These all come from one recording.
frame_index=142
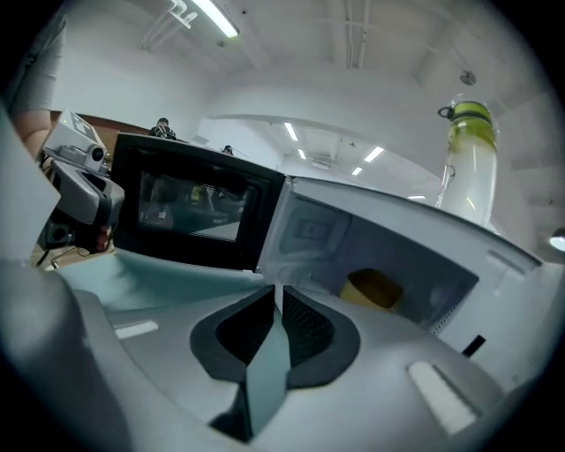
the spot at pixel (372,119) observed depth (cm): 152.8
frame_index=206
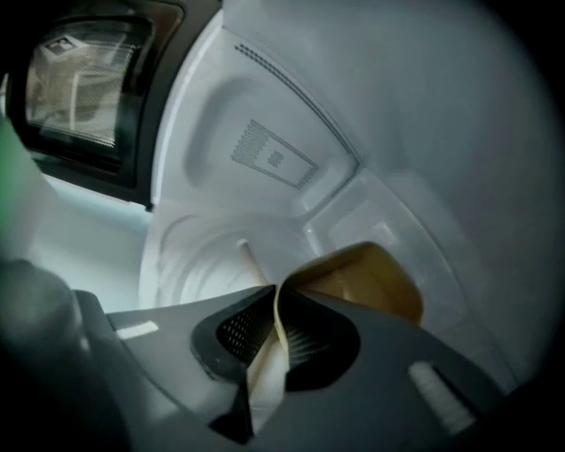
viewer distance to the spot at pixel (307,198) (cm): 24.5
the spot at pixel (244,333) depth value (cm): 7.4
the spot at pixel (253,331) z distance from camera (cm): 8.3
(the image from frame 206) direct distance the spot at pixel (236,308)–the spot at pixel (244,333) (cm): 2.3
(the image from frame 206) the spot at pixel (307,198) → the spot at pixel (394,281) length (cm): 19.2
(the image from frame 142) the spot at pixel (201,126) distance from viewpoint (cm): 257.4
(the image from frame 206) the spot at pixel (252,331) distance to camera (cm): 8.1
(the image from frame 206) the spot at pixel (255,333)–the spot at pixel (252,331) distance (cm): 0.7
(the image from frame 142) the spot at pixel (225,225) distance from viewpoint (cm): 25.9
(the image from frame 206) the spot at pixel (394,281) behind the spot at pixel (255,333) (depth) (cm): 6.5
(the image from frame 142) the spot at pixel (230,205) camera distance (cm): 25.1
